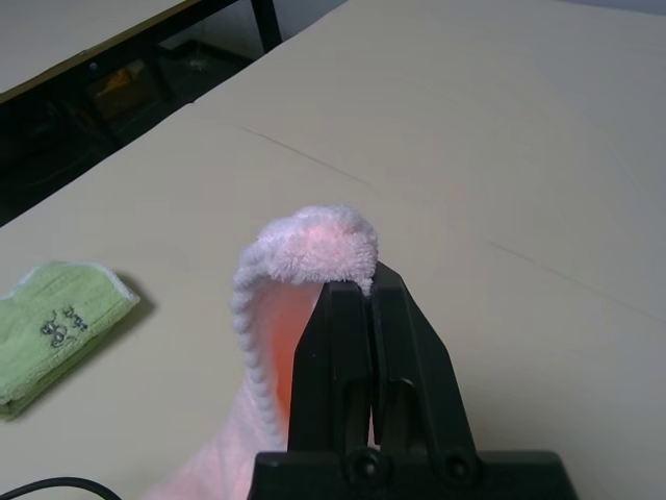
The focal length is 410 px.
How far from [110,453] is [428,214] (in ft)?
1.14

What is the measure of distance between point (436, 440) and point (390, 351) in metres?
0.02

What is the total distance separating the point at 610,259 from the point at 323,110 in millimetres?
378

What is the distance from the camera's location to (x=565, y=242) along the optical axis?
37.6 cm

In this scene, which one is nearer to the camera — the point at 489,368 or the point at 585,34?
the point at 489,368

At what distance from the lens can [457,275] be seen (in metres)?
0.37

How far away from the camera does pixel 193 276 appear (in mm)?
410

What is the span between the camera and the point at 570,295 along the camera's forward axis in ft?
1.13

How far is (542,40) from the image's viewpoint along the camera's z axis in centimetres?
60.0

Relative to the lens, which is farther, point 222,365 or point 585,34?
point 585,34

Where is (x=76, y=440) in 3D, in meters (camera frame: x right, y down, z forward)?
(-0.200, 0.152, 0.323)

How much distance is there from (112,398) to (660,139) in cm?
59.6

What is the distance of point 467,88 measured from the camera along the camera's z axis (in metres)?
0.55

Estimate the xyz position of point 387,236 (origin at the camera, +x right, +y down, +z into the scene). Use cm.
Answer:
(5.9, -1.2, 40.4)

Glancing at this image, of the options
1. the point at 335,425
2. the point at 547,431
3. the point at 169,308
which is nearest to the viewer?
the point at 335,425

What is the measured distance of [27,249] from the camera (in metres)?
0.47

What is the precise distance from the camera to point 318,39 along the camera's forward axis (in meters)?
0.69

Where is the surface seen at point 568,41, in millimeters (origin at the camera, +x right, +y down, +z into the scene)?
(350, -302, 588)

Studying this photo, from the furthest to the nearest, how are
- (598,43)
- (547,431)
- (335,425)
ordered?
(598,43) → (547,431) → (335,425)

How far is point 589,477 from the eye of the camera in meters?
0.26

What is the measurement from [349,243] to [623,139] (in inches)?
18.33

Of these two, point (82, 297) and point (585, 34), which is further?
point (585, 34)

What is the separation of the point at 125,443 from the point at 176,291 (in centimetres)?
13.9
